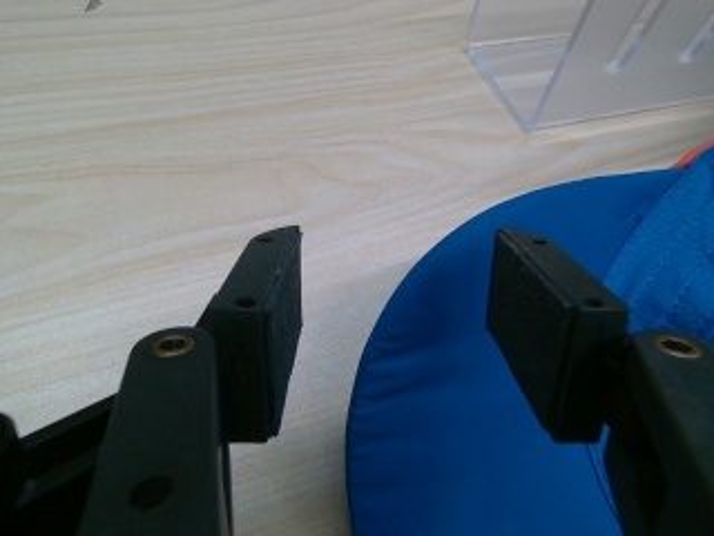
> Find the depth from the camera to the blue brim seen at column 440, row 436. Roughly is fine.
About 111 mm.
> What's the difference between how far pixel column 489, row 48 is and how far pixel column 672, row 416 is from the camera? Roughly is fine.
About 186 mm.
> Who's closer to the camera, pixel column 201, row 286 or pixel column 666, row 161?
Pixel column 201, row 286.
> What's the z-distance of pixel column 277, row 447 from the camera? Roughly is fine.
About 129 mm.
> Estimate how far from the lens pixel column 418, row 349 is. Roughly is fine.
About 110 mm.
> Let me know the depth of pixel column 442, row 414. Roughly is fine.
About 112 mm.
